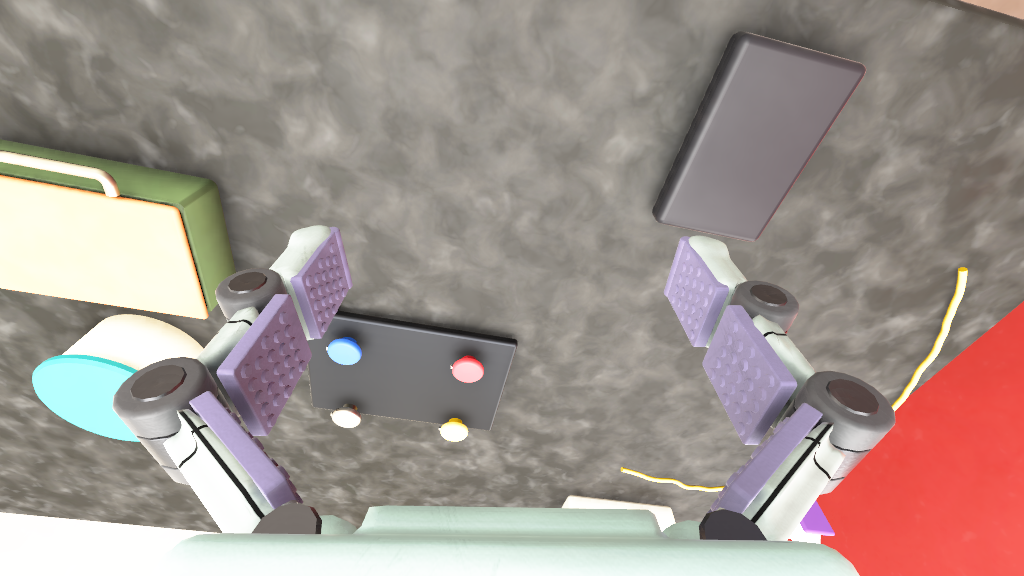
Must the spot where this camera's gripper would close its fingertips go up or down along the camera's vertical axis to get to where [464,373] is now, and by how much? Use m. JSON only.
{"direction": "down", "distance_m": 0.122}

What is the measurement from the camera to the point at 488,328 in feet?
1.887

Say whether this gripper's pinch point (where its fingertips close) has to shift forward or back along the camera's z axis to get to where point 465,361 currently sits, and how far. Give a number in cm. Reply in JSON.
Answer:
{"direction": "forward", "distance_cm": 40.9}

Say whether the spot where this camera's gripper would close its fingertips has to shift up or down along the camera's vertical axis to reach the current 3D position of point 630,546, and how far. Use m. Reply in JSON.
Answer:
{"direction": "down", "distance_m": 0.038}

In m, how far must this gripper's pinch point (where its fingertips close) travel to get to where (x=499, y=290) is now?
0.397

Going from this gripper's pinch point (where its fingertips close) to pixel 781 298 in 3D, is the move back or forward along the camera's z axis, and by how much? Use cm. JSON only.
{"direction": "back", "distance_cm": 3.3}

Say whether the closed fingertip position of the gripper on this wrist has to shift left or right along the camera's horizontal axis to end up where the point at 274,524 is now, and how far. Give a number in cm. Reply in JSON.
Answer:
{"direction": "left", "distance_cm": 2.8}

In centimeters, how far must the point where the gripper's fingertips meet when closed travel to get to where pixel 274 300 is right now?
6.9

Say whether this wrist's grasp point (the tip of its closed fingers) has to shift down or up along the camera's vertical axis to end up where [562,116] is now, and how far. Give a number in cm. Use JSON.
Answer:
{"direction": "up", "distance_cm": 15.6}

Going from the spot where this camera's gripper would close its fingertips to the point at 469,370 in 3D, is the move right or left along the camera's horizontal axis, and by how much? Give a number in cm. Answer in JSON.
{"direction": "left", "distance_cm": 5.5}

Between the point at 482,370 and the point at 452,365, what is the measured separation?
40mm

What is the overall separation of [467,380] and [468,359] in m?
0.036

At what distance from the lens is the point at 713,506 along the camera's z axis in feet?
0.249

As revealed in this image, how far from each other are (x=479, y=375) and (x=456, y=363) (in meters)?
0.035

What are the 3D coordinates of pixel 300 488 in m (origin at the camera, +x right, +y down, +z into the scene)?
(-0.415, 0.394, 0.832)

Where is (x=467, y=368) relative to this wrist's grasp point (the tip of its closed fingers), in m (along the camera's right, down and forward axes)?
(-0.058, 0.115, 0.414)

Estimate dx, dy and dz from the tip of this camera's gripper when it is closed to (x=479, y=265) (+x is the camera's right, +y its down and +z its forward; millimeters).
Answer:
(-39, -18, 374)

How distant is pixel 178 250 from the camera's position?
41.8 cm

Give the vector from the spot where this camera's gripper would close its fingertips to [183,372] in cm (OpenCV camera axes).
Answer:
(-6.3, 2.6, -5.8)

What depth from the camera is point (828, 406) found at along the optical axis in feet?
0.264
